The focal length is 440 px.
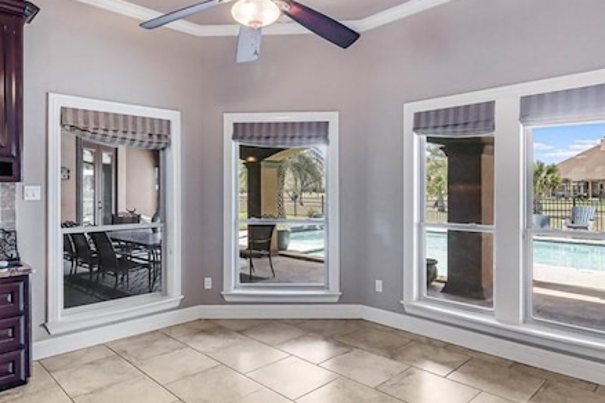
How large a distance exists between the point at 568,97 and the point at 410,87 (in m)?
1.35

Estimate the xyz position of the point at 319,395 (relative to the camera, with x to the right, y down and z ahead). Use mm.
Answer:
(112, 1316, 2971)

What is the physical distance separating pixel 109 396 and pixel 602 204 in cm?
376

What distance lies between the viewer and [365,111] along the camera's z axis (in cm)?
457

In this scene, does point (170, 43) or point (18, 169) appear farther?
point (170, 43)

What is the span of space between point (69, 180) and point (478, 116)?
11.9 ft

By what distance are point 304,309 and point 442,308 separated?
1397 millimetres

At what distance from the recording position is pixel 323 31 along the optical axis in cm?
284

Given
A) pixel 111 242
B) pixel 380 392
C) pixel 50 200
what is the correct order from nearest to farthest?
1. pixel 380 392
2. pixel 50 200
3. pixel 111 242

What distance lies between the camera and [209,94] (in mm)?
4605

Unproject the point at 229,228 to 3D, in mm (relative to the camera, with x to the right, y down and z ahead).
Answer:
(-784, 289, 4643)

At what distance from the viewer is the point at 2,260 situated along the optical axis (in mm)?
3166

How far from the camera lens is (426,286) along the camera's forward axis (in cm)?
432

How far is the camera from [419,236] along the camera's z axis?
430 cm

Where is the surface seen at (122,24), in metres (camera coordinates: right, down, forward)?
(-1.70, -1.67, 4.01)

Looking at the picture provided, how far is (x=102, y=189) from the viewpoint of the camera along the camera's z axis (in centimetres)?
411

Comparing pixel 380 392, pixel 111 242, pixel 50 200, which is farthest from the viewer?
pixel 111 242

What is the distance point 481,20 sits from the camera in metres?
3.75

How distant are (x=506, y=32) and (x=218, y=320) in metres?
3.77

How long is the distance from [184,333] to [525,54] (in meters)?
3.84

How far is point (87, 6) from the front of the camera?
3.77 m
